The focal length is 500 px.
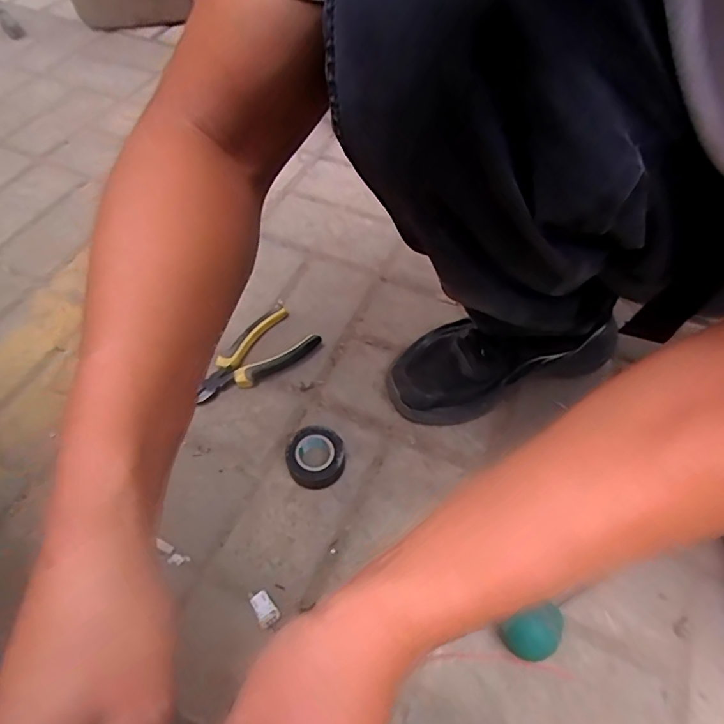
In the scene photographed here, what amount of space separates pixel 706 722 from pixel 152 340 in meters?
0.498

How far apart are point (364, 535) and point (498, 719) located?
6.90 inches

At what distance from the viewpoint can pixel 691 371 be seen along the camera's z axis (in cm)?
22.6

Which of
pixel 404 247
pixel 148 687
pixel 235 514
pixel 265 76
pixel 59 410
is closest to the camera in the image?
pixel 148 687

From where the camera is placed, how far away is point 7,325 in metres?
0.607

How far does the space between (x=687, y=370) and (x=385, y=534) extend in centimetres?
31.4

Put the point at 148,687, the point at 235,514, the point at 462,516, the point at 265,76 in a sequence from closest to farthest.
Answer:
the point at 148,687
the point at 462,516
the point at 265,76
the point at 235,514

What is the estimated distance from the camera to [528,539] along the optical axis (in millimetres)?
208

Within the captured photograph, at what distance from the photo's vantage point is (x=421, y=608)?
0.205 metres

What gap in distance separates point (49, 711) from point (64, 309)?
0.541m

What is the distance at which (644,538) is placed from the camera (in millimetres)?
198

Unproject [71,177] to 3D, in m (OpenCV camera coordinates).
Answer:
(-0.439, -0.279, 0.751)

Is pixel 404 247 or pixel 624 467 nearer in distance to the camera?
pixel 624 467

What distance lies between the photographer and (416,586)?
210mm

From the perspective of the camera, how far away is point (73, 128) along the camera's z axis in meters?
0.822

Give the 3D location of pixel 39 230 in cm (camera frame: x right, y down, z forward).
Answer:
(-44.6, -18.2, 68.6)

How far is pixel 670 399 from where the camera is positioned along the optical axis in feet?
0.720

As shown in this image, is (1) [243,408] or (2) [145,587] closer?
(2) [145,587]

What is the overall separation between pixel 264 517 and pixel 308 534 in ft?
0.148

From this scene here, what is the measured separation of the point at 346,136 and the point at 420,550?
19.2 cm

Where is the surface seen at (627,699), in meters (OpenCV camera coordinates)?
(0.213, 0.271, 0.398)

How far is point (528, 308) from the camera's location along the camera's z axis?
370 millimetres

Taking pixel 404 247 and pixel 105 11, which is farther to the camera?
pixel 105 11
